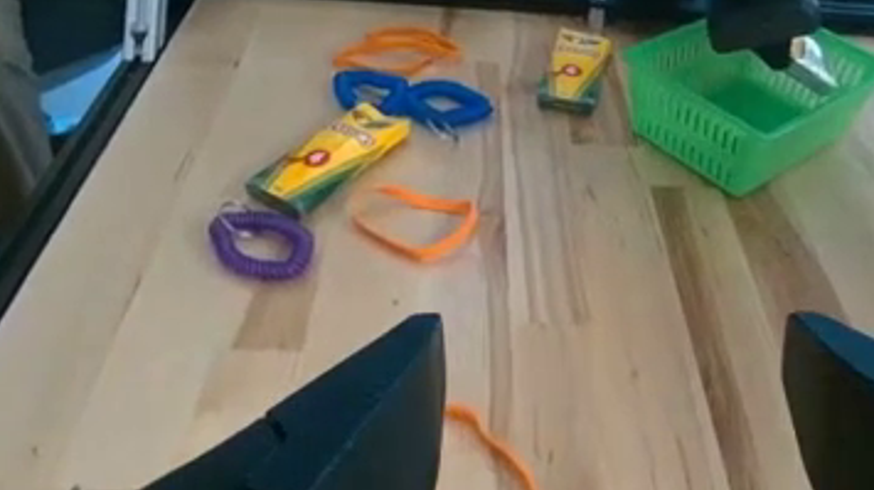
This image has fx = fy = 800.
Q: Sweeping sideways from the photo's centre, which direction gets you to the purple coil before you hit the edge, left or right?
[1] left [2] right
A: 1
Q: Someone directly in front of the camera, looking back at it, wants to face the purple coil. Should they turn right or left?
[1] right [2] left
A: 1
